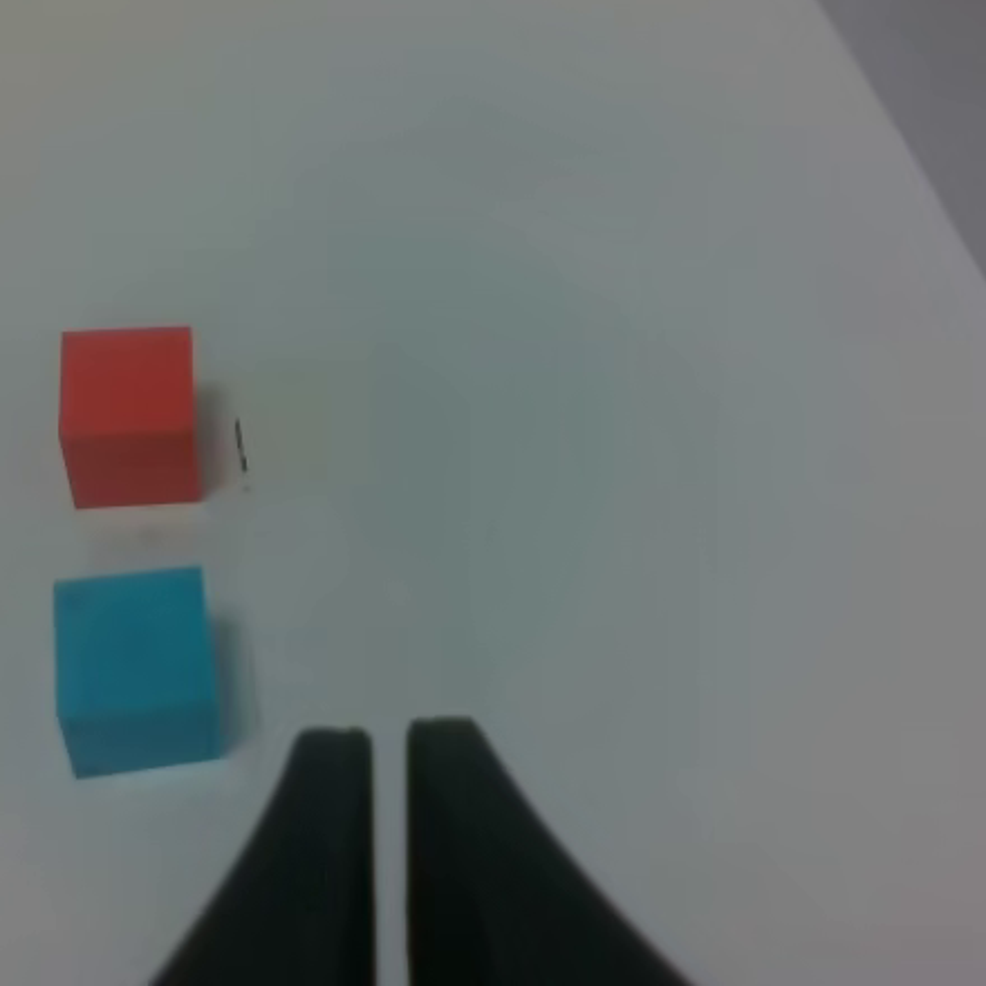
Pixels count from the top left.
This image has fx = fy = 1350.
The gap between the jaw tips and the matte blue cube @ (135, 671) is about 23.3 centimetres.
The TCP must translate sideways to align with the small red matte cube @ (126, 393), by 6.1 centimetres left.
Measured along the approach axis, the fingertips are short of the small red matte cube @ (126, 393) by 27.4 centimetres.
